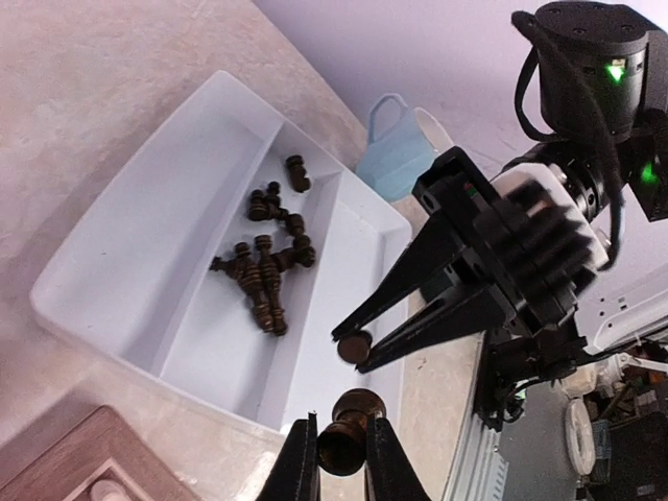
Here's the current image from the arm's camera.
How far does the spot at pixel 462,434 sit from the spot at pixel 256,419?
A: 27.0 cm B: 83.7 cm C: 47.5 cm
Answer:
A
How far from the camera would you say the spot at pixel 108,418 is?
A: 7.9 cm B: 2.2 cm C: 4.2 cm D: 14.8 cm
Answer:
D
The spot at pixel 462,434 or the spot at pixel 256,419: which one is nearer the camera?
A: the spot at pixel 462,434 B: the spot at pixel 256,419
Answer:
B
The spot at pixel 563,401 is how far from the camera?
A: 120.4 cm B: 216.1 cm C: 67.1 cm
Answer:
C
